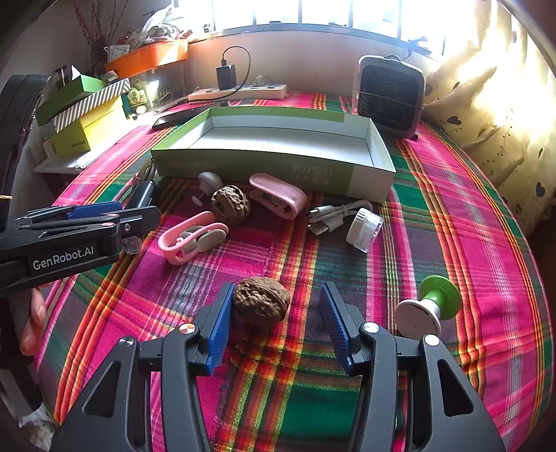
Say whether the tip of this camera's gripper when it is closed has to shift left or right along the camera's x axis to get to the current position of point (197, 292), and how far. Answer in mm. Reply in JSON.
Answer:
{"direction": "left", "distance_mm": 52}

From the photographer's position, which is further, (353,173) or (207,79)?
(207,79)

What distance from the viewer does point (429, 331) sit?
0.082 m

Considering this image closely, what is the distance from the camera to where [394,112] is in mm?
257

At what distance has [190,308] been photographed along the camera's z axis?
0.120m

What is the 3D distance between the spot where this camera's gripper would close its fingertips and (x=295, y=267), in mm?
21

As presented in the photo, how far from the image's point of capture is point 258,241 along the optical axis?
6.10 inches

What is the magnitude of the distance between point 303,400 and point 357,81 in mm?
389

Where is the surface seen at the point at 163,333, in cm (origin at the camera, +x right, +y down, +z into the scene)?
(-6.9, 6.1, 10.8)

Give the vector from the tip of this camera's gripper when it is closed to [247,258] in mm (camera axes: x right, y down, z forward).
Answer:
(-21, -19, 16)

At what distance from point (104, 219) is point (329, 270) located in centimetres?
14.3

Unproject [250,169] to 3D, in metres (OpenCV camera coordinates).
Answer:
(-0.023, -0.056, 0.184)

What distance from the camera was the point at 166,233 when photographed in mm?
138

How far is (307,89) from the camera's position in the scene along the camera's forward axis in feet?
1.690

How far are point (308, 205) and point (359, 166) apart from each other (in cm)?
5.4

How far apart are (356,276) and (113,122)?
24.43 inches

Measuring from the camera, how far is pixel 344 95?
0.496 meters

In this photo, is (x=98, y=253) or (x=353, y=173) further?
(x=353, y=173)

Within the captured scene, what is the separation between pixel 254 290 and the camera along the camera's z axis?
106mm

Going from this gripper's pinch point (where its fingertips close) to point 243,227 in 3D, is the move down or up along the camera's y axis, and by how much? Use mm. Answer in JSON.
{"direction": "up", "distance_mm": 41}

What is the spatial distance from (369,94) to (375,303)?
304 millimetres

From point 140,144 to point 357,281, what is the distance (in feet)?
1.273

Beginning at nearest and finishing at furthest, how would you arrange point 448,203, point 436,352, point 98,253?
point 436,352 → point 98,253 → point 448,203

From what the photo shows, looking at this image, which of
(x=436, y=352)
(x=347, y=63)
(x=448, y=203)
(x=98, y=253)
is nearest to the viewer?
(x=436, y=352)

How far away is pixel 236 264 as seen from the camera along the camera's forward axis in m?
0.142

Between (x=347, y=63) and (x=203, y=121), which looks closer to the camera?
(x=203, y=121)

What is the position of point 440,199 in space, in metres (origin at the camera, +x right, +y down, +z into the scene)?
(0.186, -0.039, 0.189)
